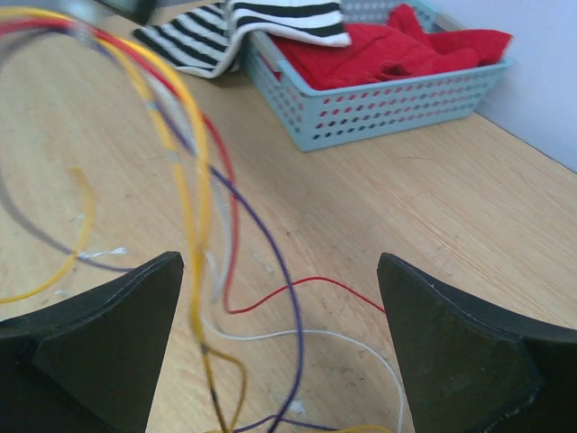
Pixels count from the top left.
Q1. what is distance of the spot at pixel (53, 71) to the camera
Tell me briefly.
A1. About 434 mm.

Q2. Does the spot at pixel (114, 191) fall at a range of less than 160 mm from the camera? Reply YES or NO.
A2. NO.

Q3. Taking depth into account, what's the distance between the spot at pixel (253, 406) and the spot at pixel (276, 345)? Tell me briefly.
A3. Approximately 44 mm.

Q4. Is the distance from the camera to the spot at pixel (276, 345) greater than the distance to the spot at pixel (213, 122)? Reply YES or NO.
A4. NO.

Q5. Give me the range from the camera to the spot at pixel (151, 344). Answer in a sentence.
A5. The spot at pixel (151, 344) sits about 115 mm away.

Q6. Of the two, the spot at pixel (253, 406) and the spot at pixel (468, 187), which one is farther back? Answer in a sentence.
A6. The farther one is the spot at pixel (468, 187).

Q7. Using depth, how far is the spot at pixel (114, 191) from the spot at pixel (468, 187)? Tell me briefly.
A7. Around 376 mm, point to point.

